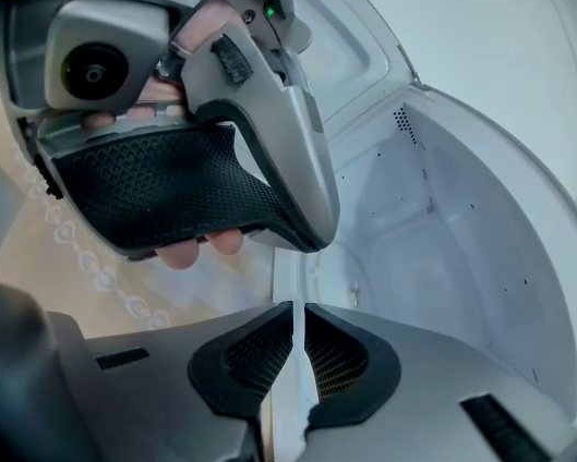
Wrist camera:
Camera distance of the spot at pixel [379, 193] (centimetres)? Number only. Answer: 26.8
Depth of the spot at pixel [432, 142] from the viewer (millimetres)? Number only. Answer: 120
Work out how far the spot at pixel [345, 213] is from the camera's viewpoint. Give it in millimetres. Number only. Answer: 296
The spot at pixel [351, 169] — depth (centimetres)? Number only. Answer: 22.2
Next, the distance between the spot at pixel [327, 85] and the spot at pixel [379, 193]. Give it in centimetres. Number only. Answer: 20.2
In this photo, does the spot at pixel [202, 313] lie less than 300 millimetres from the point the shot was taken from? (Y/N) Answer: Y
